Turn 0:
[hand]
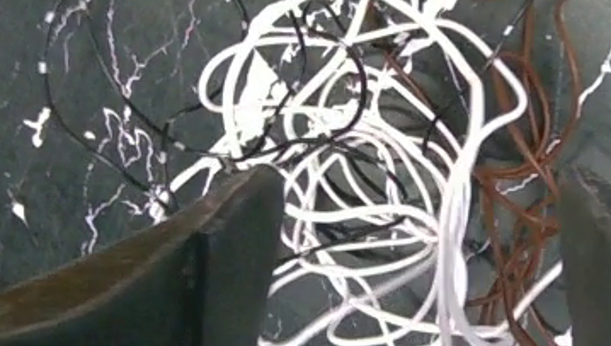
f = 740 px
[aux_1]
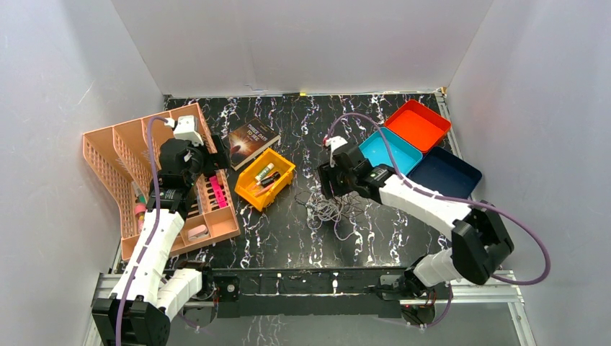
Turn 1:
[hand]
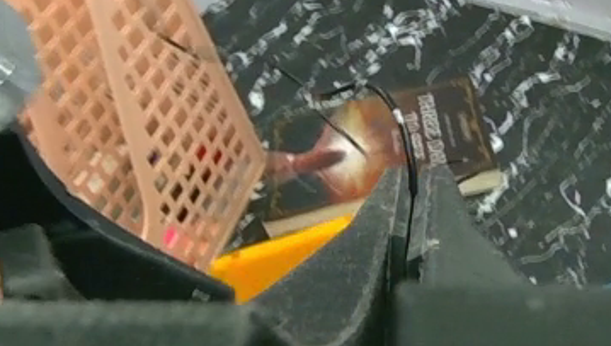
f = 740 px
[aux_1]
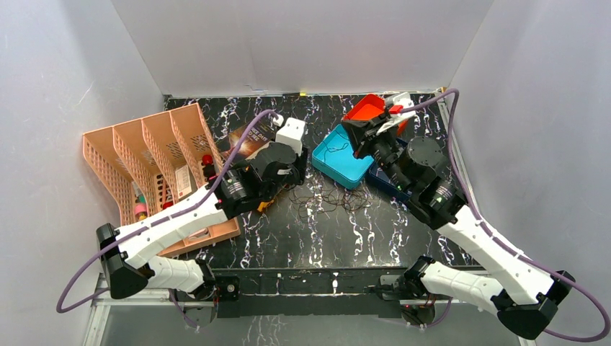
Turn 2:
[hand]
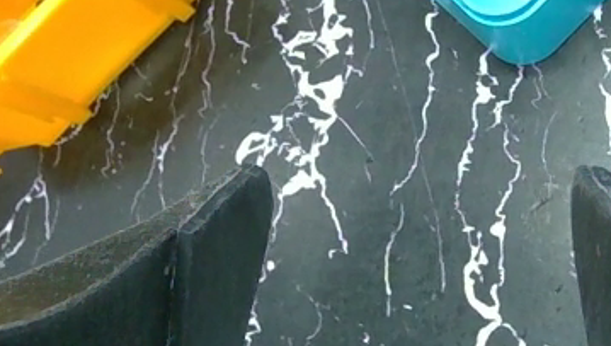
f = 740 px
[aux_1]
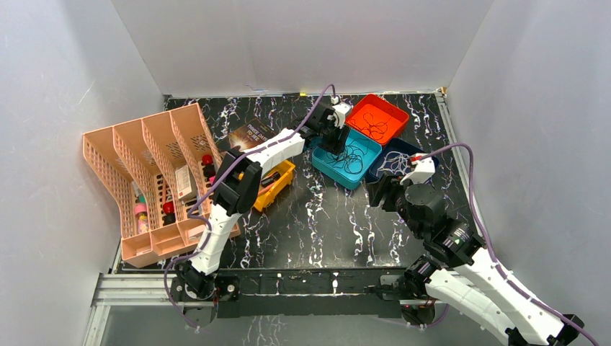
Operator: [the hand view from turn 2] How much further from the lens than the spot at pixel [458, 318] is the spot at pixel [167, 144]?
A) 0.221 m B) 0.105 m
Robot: B
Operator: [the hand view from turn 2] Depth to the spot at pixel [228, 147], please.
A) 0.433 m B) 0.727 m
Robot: A
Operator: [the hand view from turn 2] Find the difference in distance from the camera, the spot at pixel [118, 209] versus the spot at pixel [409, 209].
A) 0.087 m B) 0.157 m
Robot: A
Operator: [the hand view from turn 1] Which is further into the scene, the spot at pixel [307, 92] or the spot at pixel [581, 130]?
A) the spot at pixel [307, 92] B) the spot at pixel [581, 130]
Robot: A
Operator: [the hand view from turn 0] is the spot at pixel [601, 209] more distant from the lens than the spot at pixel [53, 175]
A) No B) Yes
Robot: A
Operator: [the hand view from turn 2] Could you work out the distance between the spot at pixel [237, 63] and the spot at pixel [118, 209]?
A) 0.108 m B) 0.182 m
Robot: A
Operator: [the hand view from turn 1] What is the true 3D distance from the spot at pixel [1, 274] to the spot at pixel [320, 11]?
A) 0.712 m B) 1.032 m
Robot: A
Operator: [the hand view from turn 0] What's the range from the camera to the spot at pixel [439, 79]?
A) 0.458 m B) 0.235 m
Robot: B
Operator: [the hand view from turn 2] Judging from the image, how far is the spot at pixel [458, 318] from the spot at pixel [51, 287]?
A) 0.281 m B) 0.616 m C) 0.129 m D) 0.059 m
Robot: A
